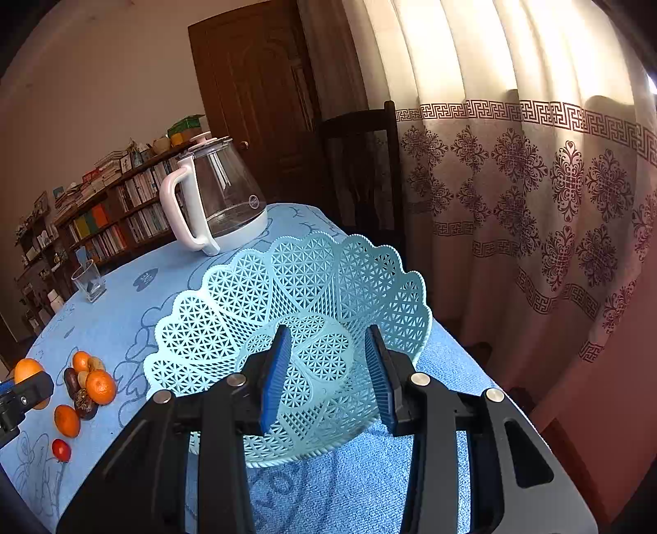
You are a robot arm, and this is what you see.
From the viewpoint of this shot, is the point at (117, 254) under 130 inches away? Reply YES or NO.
YES.

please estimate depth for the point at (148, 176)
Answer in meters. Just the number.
1.367

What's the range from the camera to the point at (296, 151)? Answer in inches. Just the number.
66.0

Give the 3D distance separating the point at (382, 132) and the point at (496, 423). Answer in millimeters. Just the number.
1139

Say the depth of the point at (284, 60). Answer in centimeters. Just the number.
133.2

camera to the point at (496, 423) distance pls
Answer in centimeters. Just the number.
5.0

